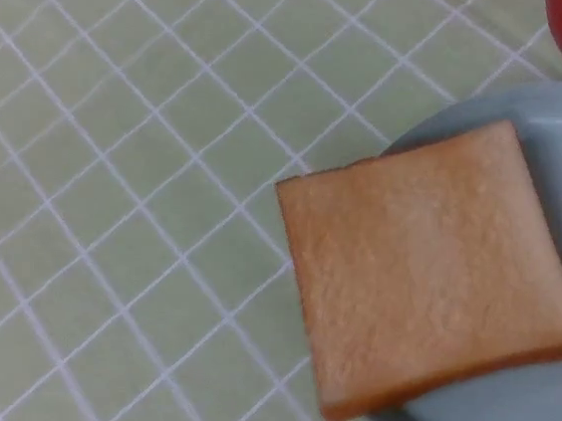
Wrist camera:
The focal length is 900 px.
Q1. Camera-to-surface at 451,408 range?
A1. Approximately 39.6 cm.

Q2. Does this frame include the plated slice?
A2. yes

